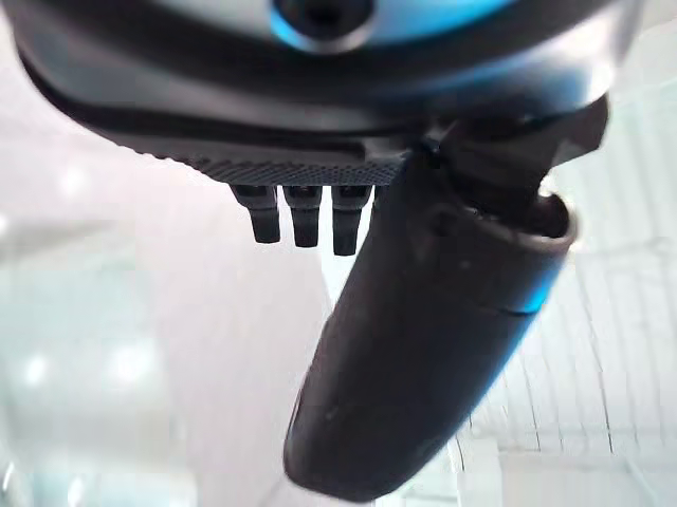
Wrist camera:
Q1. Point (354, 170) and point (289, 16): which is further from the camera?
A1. point (354, 170)

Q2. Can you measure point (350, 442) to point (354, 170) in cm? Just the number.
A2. 7.3

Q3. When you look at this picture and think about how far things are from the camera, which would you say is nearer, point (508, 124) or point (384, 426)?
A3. point (508, 124)

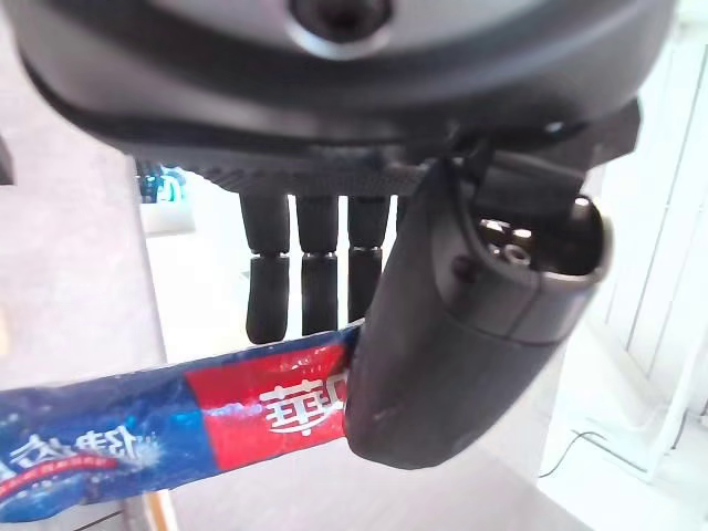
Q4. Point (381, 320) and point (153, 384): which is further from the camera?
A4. point (153, 384)

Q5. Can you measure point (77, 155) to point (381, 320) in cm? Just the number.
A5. 48.9

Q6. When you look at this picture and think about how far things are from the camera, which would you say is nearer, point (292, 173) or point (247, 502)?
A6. point (292, 173)

